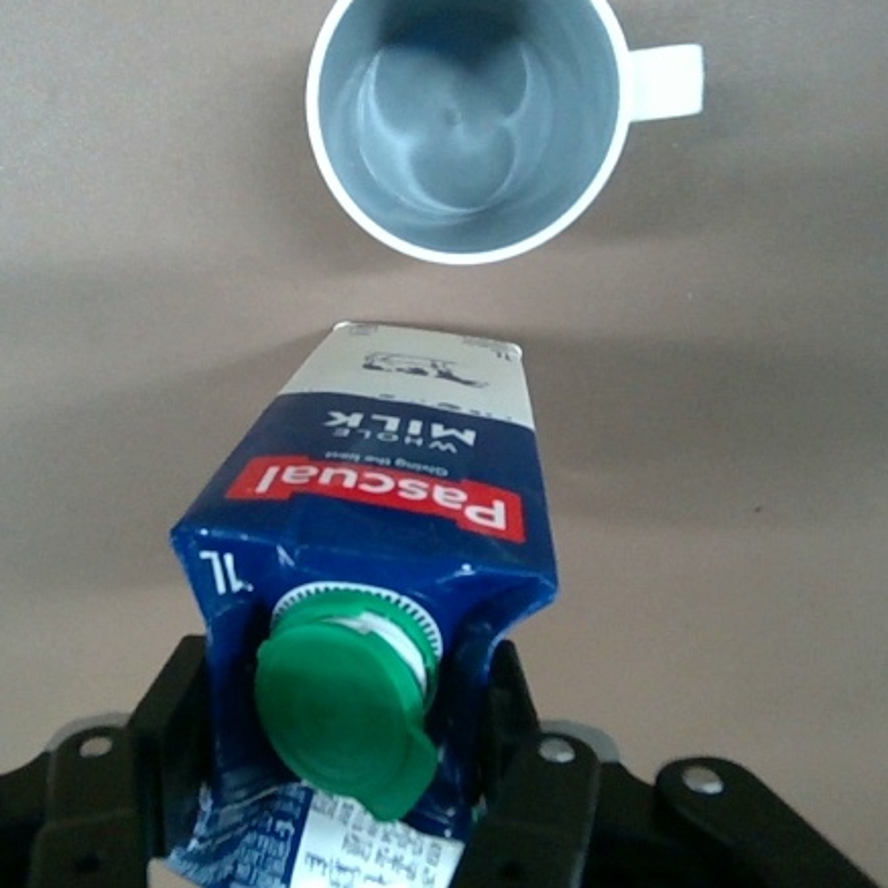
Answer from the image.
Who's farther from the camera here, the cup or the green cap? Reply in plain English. I'd go with the cup.
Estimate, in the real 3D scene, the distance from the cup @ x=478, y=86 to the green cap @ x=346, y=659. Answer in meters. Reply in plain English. About 0.227m, straight-line.
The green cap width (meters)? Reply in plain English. About 0.029m, judging by the image.
